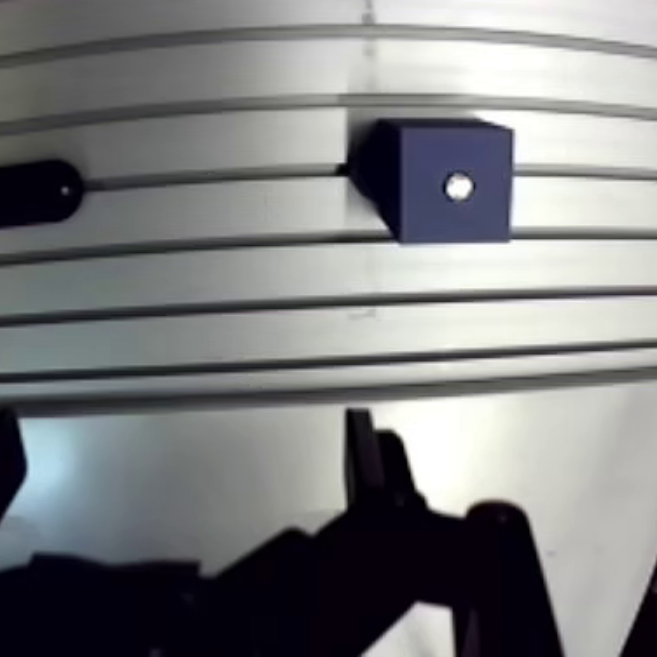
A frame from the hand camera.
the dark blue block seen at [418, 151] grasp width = 7.8 centimetres.
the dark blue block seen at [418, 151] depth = 39.2 centimetres.
